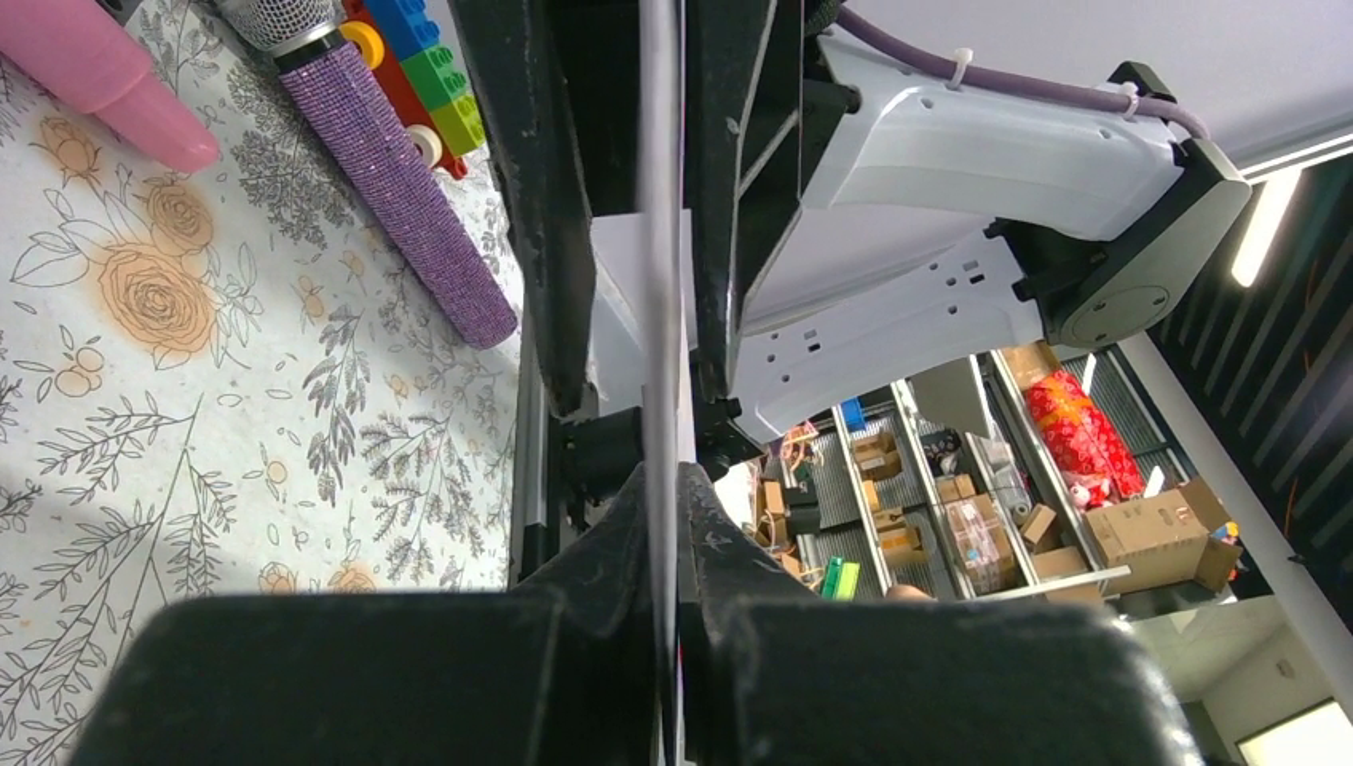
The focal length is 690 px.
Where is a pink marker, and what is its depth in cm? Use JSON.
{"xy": [63, 39], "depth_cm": 21.8}
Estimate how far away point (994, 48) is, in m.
0.646
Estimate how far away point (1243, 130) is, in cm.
74.3
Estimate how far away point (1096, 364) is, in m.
4.317
